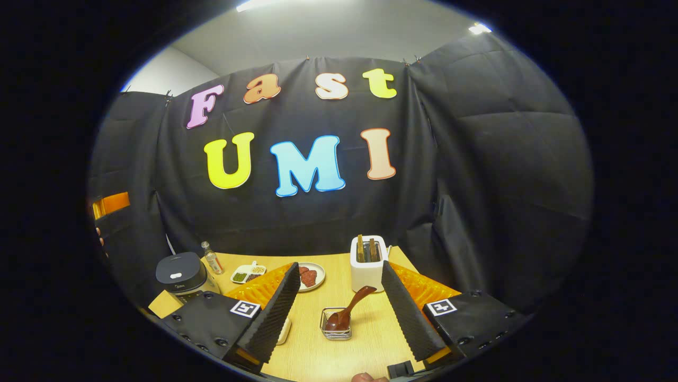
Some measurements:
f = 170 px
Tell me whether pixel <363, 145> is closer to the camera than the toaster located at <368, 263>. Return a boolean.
false
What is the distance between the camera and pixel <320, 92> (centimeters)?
I'd estimate 79.8 centimeters.
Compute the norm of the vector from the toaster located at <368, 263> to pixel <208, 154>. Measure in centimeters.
Just about 99.5 centimeters.
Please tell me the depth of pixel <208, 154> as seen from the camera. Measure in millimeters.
That's 715 millimeters.
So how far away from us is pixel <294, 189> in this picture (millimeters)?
It's roughly 835 millimeters from the lens.
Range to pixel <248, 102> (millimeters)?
That's 721 millimeters.
